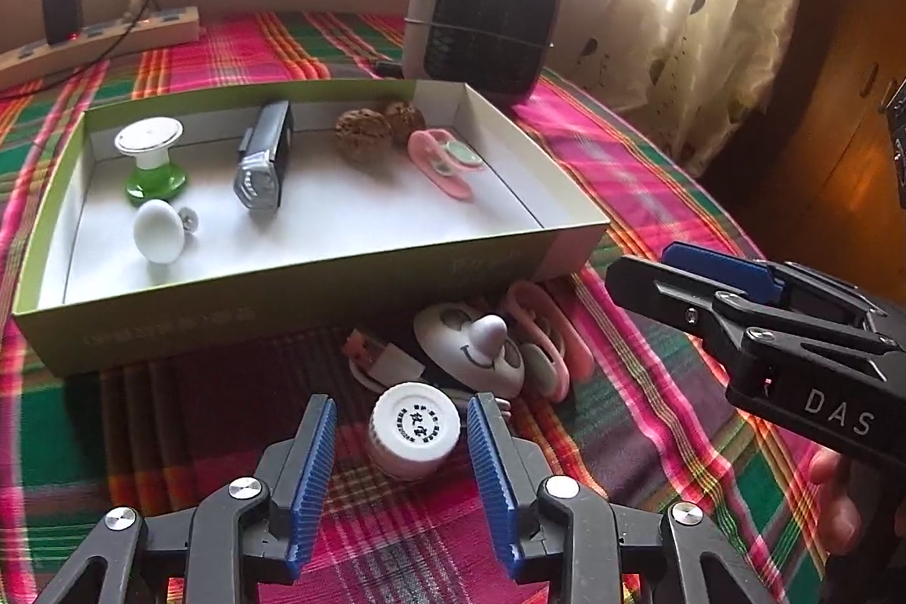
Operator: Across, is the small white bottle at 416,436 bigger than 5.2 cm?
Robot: No
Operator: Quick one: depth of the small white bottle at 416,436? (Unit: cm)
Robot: About 11.9 cm
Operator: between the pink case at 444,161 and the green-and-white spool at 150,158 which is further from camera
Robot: The pink case
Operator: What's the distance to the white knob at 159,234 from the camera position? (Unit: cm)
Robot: About 14.5 cm
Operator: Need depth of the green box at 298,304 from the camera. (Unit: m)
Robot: About 0.138 m
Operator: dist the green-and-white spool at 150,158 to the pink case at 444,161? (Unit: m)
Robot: About 0.153 m
